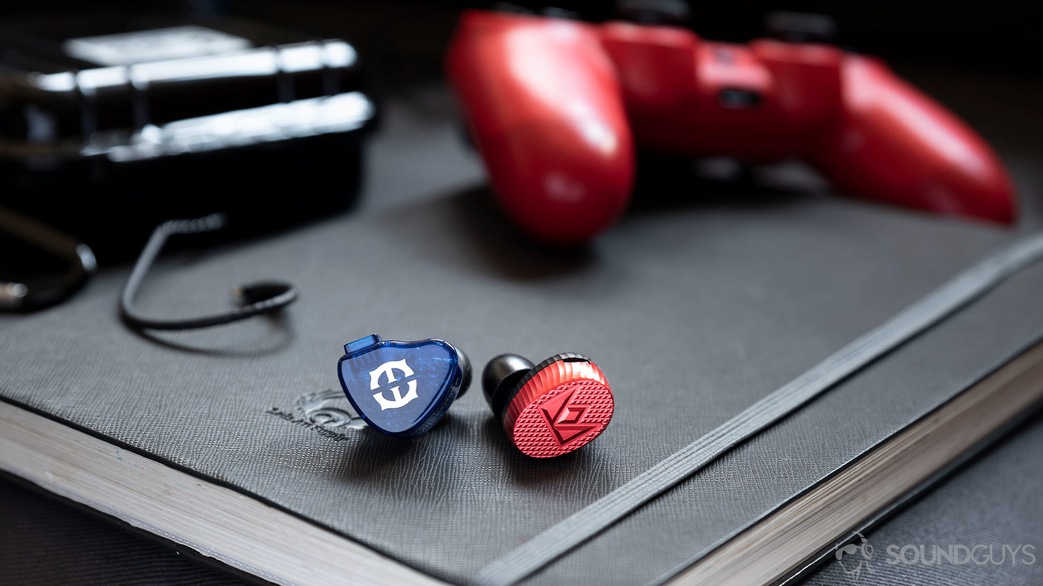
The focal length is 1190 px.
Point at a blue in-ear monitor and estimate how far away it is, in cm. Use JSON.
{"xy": [402, 381], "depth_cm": 20.5}
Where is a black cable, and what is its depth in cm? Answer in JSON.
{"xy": [245, 293], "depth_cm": 26.1}
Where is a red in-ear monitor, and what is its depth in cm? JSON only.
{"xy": [549, 401], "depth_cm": 20.0}
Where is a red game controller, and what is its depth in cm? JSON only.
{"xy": [698, 106], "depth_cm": 34.0}
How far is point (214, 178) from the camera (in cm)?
30.6
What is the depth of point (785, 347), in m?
0.25
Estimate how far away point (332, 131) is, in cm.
32.9
